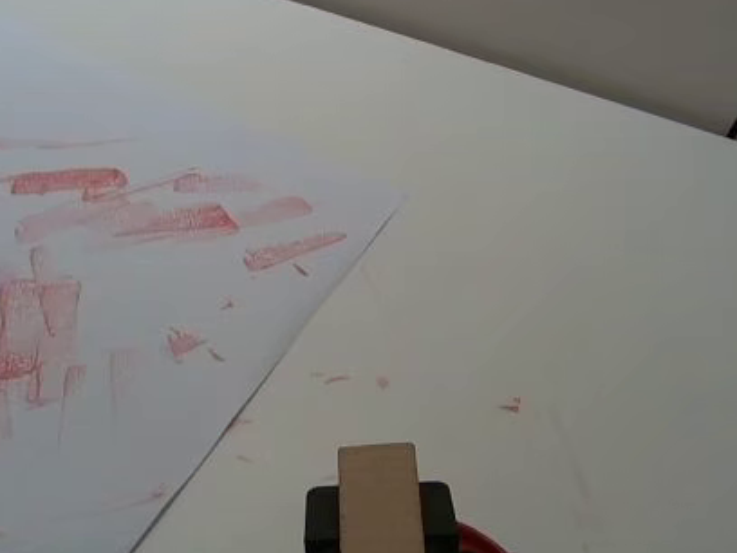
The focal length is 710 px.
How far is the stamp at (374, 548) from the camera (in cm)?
14.7
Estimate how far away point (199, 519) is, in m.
0.199
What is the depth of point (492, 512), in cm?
21.3
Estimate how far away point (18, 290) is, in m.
0.243
